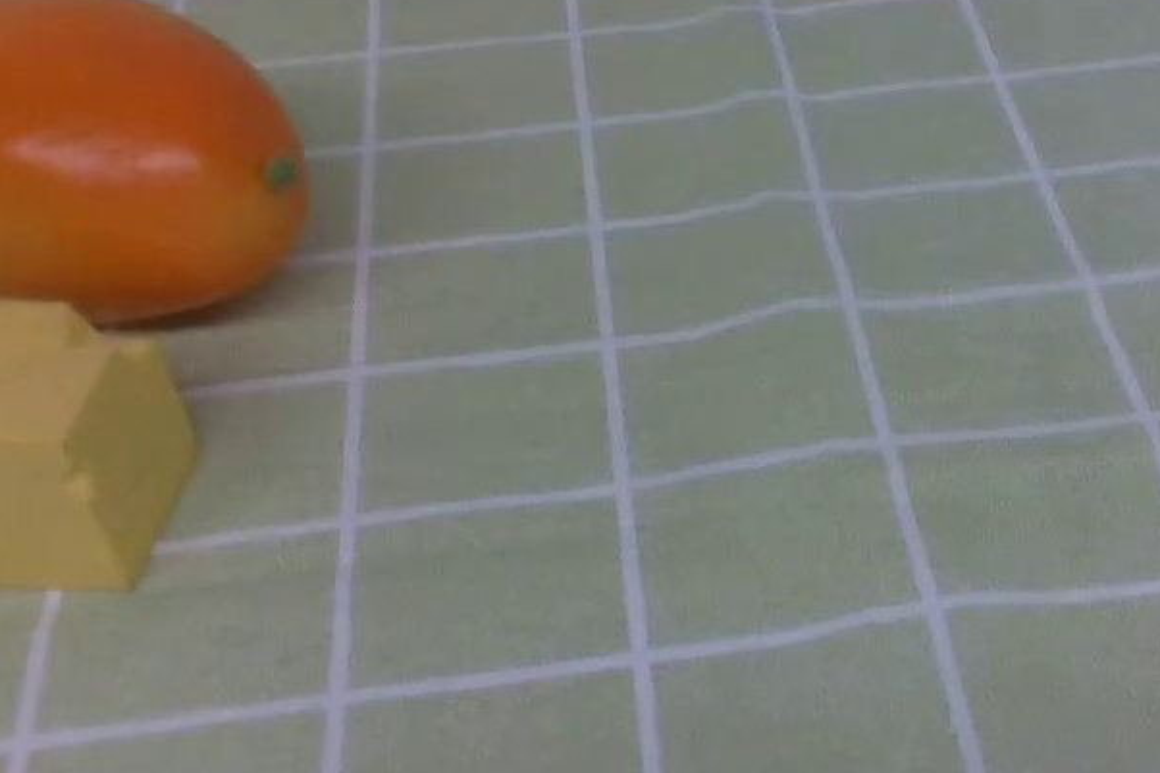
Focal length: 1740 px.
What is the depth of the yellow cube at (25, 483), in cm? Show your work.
Actual size ≈ 4.8 cm
Opposite edges: (23, 587), (31, 304)
Apparent size = √((31 − 23)² + (587 − 304)²) = 283 px
Distance = focal length × actual size ÷ apparent size = 1740 × 4.8 ÷ 283 = 29.5 cm
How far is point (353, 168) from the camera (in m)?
0.39
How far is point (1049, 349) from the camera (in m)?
0.33
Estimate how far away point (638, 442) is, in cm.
31.7
